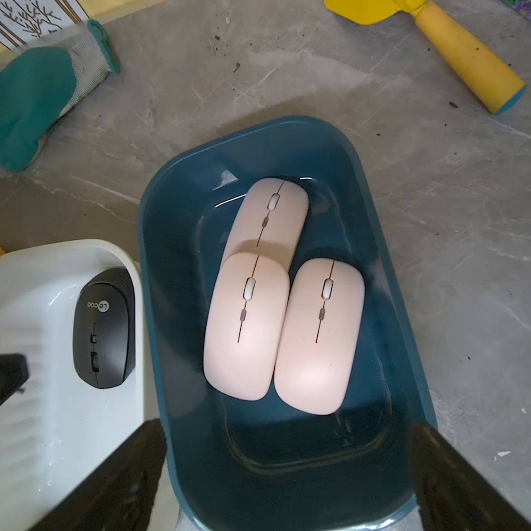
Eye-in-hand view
How far away is the green glove at column 16, row 106 from the hand's fingertips? (Unit: cm) Round it. Leave out the unit. Answer: 42
Which way is the teal bin at column 351, row 152 from the fingertips, left or right, and how far? (Unit: cm) Round it. Leave out the unit. Use signs: + is right. Answer: 5
quick check: the yellow trowel at column 461, row 50 left or right of the tool tip Answer: right
Tool tip moves 40 centimetres along its heading. Still short of the yellow trowel at column 461, row 50 afterwards? Return a boolean. Answer: false
What's the remaining forward stroke to the teal bin at column 351, row 152? (Unit: cm) Round it. Leave out the unit. Answer: 14
Teleop check: in the wrist view, should I jog up or down to line up with the yellow trowel at column 461, row 50, and how far? (Unit: cm) Round it. Leave out the unit. Positive means down. Answer: -13
